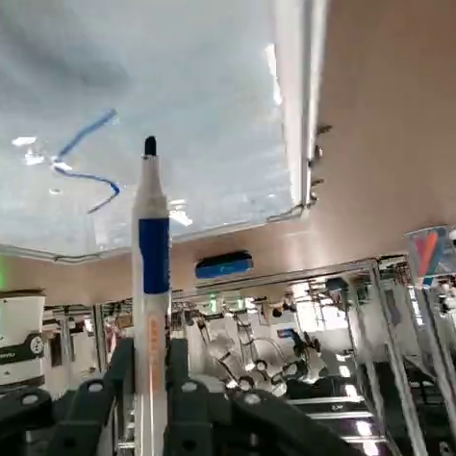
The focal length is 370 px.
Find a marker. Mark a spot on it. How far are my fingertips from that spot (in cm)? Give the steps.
Where the fingertips would meet: pixel (154, 357), depth ≈ 15.6 cm
Marker: pixel (149, 214), depth ≈ 13.2 cm
Forward = object depth - fingertip depth = 13.2 - 15.6 = -2.4 cm
Right of the fingertips ≈ 0.0 cm
Down from the fingertips ≈ -5.8 cm
Total distance = √(forward² + right² + down²) = √((-2.4)² + 0.0² + (-5.8)²) = 6.3 cm
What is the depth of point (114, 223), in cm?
34.4
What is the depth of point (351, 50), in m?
0.15
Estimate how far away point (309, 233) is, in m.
0.58
